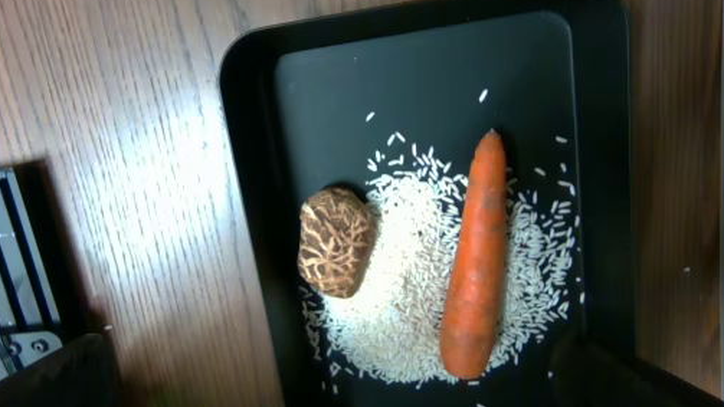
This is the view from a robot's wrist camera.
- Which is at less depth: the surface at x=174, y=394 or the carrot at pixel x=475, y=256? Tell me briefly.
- Closer: the carrot at pixel x=475, y=256
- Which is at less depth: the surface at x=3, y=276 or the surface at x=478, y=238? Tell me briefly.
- Closer: the surface at x=478, y=238
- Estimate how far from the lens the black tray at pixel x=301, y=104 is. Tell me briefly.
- About 26.0 cm from the camera.
